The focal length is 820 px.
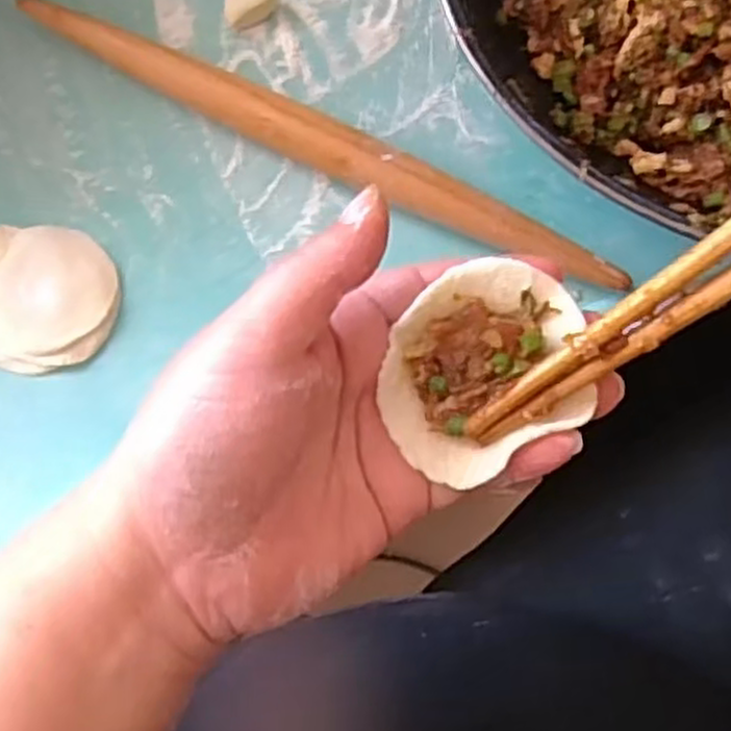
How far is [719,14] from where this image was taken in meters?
0.34

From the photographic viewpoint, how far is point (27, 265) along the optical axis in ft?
1.27

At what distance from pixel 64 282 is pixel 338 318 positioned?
0.688 feet

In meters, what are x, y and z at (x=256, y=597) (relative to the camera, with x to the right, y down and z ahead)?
(-0.027, 0.058, 0.209)

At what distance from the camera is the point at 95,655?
201mm

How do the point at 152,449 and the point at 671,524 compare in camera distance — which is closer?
the point at 152,449

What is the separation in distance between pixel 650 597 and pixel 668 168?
20.6cm

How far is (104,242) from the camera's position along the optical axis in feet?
1.29

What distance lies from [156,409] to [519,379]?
9.4 cm

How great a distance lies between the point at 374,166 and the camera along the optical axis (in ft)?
1.24

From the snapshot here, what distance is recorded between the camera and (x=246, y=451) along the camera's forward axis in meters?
0.19

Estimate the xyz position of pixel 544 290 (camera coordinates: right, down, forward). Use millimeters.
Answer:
(51, -21, 229)

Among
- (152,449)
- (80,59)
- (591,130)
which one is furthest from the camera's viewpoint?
(80,59)

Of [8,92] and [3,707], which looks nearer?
[3,707]

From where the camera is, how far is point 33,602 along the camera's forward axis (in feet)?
0.66

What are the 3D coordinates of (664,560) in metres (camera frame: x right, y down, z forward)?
(0.150, 0.097, 0.413)

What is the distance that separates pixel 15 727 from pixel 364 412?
0.371ft

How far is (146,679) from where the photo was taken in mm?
207

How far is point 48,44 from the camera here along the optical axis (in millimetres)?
412

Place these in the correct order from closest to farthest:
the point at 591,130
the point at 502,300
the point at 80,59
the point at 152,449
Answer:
1. the point at 152,449
2. the point at 502,300
3. the point at 591,130
4. the point at 80,59

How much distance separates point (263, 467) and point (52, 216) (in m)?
0.26

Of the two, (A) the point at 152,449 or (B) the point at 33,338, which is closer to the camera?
(A) the point at 152,449

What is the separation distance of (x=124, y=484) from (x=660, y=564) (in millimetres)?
304
